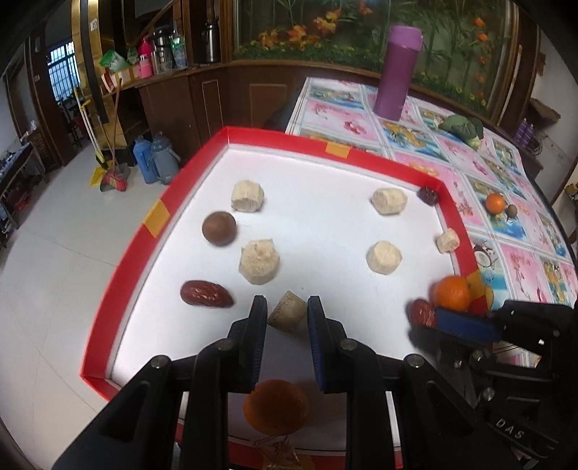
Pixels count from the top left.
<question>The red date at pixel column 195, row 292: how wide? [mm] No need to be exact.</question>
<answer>15 mm</answer>
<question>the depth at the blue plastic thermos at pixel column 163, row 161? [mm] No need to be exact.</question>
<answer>1247 mm</answer>
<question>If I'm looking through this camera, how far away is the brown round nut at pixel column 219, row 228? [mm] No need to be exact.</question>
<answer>145 mm</answer>
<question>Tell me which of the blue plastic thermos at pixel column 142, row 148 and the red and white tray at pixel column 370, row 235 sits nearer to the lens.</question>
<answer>The red and white tray</answer>
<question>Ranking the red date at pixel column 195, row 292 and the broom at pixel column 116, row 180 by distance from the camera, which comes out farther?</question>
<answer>The broom</answer>
